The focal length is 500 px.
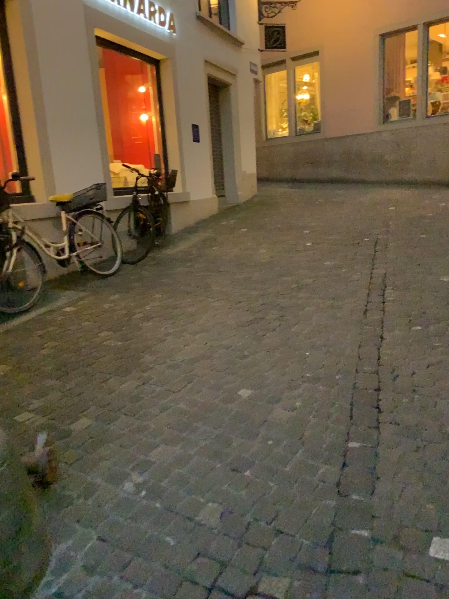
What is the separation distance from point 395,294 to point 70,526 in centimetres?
315

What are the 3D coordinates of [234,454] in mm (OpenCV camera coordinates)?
(47, 722, 2225)

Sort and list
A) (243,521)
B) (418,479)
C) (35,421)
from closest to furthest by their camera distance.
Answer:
(243,521), (418,479), (35,421)

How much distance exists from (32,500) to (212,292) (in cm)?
291

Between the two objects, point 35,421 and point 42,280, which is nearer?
point 35,421

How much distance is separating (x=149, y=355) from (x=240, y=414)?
951mm

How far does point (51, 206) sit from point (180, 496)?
145 inches

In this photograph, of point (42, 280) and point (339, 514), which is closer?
point (339, 514)

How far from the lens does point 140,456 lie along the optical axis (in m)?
2.24

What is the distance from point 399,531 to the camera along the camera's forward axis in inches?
68.4

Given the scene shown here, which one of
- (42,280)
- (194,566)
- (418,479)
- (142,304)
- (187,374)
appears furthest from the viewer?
(42,280)

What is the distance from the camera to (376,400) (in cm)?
259

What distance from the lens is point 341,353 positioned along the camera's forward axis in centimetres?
315

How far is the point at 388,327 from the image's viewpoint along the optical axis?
347 cm

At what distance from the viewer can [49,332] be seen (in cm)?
369

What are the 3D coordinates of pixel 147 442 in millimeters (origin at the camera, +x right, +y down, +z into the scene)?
(-359, 704, 2340)

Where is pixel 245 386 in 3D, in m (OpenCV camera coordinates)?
(0.13, 0.53, 2.82)

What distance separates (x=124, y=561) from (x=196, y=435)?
29.4 inches

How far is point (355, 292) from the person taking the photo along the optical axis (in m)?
4.26

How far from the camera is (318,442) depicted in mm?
2287

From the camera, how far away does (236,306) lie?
13.4ft

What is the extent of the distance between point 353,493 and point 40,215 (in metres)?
3.85

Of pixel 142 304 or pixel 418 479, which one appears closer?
pixel 418 479
